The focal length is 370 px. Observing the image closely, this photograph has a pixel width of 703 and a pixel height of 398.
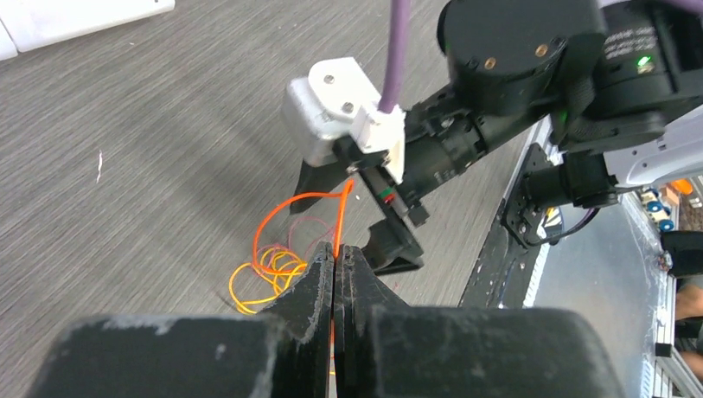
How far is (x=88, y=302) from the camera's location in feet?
0.84

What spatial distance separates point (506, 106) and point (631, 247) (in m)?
0.82

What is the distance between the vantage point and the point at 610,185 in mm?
489

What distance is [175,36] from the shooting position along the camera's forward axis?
1.113 ft

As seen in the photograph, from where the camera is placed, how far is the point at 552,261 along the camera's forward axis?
611mm

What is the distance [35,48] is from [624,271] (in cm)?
95.8

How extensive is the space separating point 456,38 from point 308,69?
27.0 cm

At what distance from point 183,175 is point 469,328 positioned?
32.3 cm

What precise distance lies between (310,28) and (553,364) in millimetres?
460

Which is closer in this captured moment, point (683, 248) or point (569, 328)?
point (569, 328)

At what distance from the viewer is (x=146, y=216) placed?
0.955ft

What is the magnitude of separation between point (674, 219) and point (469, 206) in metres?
0.81

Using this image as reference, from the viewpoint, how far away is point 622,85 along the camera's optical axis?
21.4cm

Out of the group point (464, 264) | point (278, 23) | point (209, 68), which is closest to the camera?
point (209, 68)

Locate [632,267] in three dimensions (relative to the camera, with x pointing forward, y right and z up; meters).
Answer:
(0.784, 0.591, -0.145)

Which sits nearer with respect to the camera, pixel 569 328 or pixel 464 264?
pixel 569 328

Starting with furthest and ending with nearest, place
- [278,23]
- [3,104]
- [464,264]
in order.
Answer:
[464,264], [278,23], [3,104]

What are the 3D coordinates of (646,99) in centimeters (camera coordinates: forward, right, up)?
(20.9, 16.4, 5.5)

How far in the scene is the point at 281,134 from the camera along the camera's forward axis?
1.243ft

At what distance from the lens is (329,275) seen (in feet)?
0.35

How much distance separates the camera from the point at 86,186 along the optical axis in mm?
273

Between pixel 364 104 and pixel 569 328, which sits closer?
pixel 569 328

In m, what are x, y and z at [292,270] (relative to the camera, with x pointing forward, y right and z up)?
(0.351, -0.056, -0.067)
